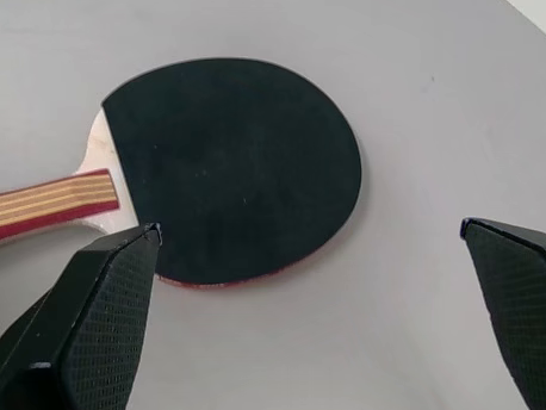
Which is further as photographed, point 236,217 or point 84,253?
point 236,217

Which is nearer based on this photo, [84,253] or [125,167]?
[84,253]

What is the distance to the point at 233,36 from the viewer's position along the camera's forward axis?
318 millimetres

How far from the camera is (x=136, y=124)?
253 mm

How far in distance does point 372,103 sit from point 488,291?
0.234 meters

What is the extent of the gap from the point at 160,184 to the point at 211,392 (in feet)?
0.342

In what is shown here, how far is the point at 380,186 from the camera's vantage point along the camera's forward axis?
0.287 meters

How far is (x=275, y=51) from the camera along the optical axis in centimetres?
31.9

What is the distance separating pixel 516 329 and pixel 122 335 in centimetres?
7.0

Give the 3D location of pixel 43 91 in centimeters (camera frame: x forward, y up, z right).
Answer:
(27.1, 6.7, -13.5)

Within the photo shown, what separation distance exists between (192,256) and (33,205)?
0.078 metres

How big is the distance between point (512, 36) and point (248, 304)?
31.7 centimetres

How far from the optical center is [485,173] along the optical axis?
1.024 feet

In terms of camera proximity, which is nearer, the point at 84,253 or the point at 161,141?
the point at 84,253

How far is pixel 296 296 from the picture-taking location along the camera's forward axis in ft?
0.805

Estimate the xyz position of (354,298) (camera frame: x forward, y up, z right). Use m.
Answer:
(0.251, -0.049, 0.043)

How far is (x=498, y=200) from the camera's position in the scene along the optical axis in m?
0.303

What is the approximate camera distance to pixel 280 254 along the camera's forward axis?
244 millimetres

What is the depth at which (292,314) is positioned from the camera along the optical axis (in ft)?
0.791

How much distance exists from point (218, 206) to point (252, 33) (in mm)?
142

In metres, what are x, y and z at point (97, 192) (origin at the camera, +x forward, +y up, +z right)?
(0.228, 0.006, -0.086)
